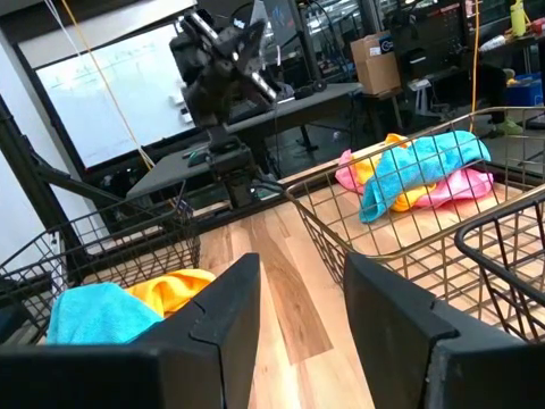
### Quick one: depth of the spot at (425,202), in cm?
approx. 54.1 cm

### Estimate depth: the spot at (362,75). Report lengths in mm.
approx. 2604 mm

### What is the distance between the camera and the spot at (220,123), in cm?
approx. 68.1 cm

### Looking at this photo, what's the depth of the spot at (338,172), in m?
approx. 0.754 m

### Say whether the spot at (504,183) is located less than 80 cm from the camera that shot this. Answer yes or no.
yes

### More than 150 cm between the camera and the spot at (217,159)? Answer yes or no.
no

